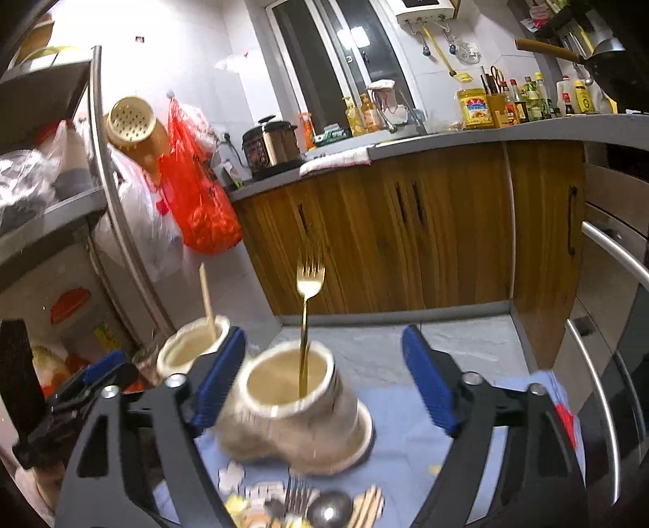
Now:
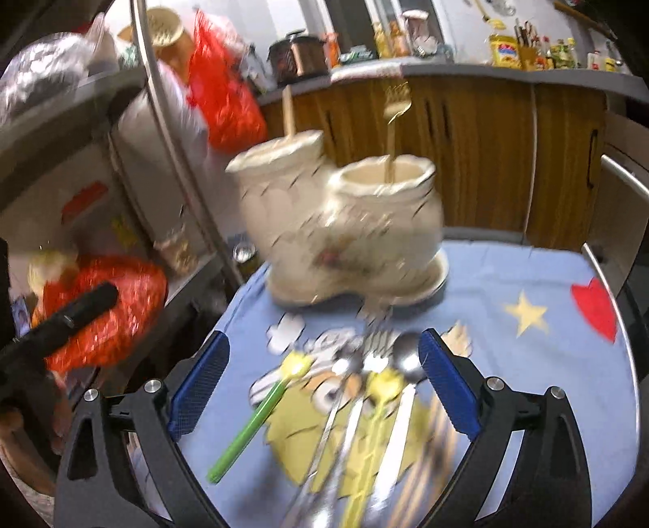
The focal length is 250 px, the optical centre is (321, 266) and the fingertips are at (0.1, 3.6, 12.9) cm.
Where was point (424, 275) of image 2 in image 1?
[341, 448]
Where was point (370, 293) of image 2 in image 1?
[294, 461]
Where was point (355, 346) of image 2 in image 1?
[282, 499]
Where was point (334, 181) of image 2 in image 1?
[241, 384]
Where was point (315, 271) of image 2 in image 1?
[244, 443]
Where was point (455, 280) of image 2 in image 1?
[383, 440]
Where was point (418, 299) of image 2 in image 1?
[337, 467]
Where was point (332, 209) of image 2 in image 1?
[241, 412]
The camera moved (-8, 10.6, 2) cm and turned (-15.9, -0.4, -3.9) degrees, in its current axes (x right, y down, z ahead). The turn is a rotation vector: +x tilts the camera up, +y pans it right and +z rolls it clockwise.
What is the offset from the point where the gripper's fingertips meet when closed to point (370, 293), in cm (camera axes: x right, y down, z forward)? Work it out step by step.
Match in image 1: (294, 461)
Lens distortion: too large to triangulate
Estimated depth ≈ 21.5 cm
Right of the camera = (x - centre x) * depth / focal length = (370 - 321) * 21.5 / 250 = 4.2 cm
Down from the camera = (y - centre y) * depth / focal length = (293 - 266) * 21.5 / 250 = 2.3 cm
Offset = (right, down, depth) - fingertips = (4.2, 2.3, 21.5) - (0.1, 3.6, 12.9) = (4.1, -1.3, 8.6) cm
Is that point where the fingertips would close? no
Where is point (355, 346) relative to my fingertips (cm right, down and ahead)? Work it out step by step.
Match in image 1: (282, 499)
Lens distortion: too large to triangulate
Estimated depth ≈ 20.1 cm
Right of the camera ≈ 2.9 cm
Down from the camera ≈ 6.7 cm
Offset = (right, down, depth) - fingertips = (2.9, 6.7, 20.1) - (0.1, 3.6, 12.9) = (2.8, 3.1, 7.2) cm
Is that point where the fingertips would close? no
